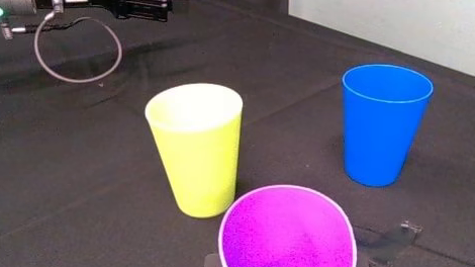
Tip to tip, the blue cup seen at x=395, y=112 measures about 9.5 centimeters.
The longest measurement of the yellow-green cup seen at x=198, y=183 is around 9.5 centimeters.
The yellow-green cup seen at x=198, y=183 is approximately 5.2 centimeters in width.
A straight line from the blue cup seen at x=395, y=112 to the yellow-green cup seen at x=198, y=183 would be 14.0 centimeters long.
The camera is separated from the blue cup seen at x=395, y=112 by 26.7 centimeters.
To grasp the blue cup seen at x=395, y=112, the gripper must open about 5.4 centimeters.
